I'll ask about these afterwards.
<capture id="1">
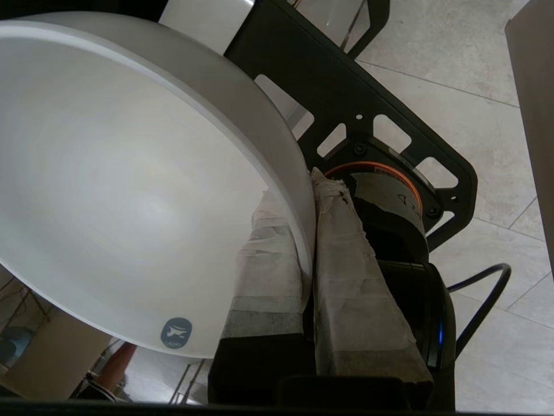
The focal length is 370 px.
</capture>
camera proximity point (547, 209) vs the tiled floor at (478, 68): Point (547, 209).
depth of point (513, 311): 47.4 inches.
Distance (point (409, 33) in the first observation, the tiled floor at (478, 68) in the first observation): 6.5 inches.
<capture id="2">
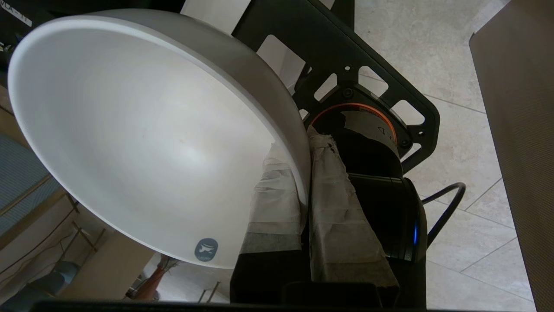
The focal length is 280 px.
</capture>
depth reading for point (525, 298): 39.2 inches.
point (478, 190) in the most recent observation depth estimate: 30.7 inches.
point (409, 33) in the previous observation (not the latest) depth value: 31.2 inches.
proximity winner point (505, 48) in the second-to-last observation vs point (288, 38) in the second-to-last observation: Point (288, 38) in the second-to-last observation.
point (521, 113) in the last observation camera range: 12.0 inches.
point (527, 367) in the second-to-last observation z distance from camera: 53.1 inches.
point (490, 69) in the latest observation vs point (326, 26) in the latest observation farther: Point (490, 69) in the latest observation.
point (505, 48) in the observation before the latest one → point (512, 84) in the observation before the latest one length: 3.1 inches.
